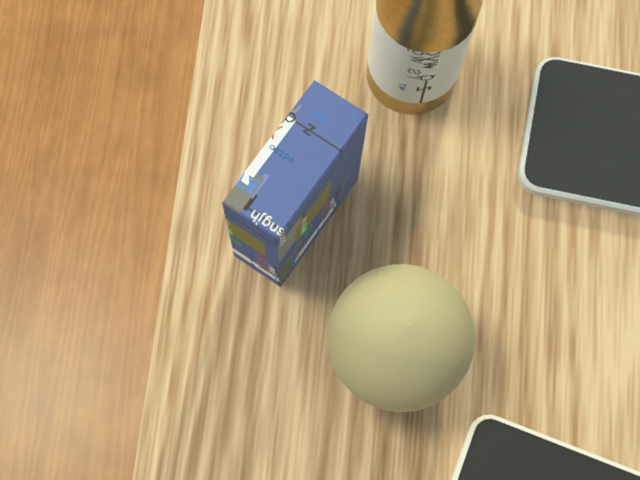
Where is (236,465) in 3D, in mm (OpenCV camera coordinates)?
(-39, 106, 484)

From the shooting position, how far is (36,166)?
1280mm

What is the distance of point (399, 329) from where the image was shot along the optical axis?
436 mm

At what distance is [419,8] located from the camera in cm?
44.6

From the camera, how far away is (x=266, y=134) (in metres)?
0.531

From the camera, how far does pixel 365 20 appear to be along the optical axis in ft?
1.808

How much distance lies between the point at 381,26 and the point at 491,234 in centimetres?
12.0

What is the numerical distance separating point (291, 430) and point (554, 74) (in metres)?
0.226

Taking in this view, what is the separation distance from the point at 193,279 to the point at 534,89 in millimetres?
200

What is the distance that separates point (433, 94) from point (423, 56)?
0.150 ft

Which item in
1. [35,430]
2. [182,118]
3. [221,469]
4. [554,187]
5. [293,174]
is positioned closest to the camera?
[293,174]

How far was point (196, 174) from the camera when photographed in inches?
20.65

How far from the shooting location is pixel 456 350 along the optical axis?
444mm

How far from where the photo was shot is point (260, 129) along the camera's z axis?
1.746 feet

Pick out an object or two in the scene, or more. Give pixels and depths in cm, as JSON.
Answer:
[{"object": "ball", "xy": [401, 338], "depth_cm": 43.6}]

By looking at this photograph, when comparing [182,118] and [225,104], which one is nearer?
[225,104]

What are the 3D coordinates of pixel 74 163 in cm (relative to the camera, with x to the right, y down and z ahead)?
(-30.5, -9.5, 128.3)

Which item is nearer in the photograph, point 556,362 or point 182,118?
point 556,362
